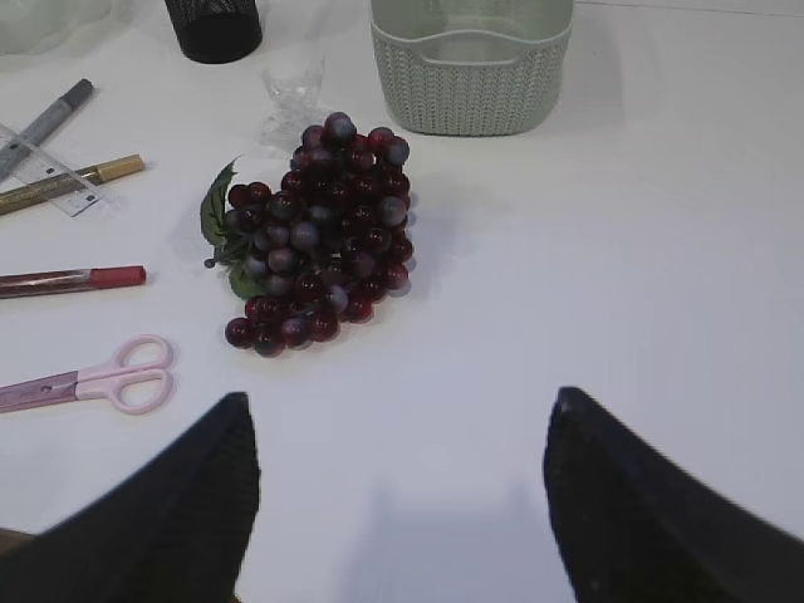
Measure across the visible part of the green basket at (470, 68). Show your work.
True span ≈ 13.6 cm
Edge pixels: (378, 67), (560, 67)
Span in pixels = 560 − 378 = 182 px
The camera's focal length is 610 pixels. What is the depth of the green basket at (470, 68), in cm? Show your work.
Distance from the camera = focal length × true span ÷ span in pixels = 610 × 13.6 ÷ 182 = 45.6 cm
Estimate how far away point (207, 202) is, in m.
0.398
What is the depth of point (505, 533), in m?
0.320
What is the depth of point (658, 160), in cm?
48.5
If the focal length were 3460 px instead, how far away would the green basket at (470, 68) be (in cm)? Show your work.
Distance from the camera = focal length × true span ÷ span in pixels = 3460 × 13.6 ÷ 182 = 258.5 cm
